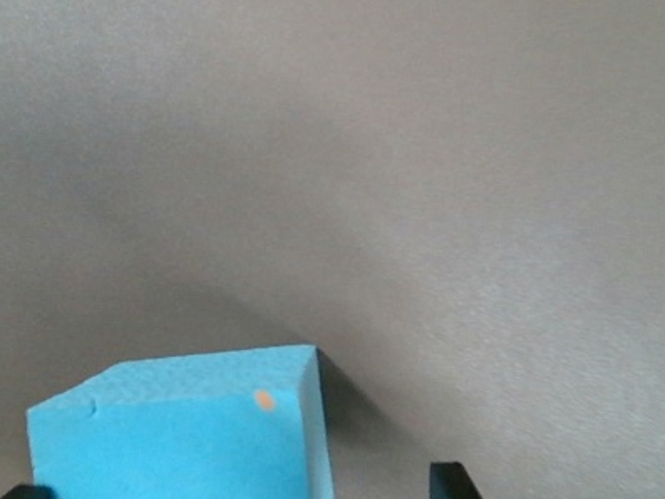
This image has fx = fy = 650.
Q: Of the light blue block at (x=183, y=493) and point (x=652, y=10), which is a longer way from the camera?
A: point (x=652, y=10)
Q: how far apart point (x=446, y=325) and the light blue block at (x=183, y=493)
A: 8.7 centimeters
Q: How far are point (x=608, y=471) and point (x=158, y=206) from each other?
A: 14.8 centimeters
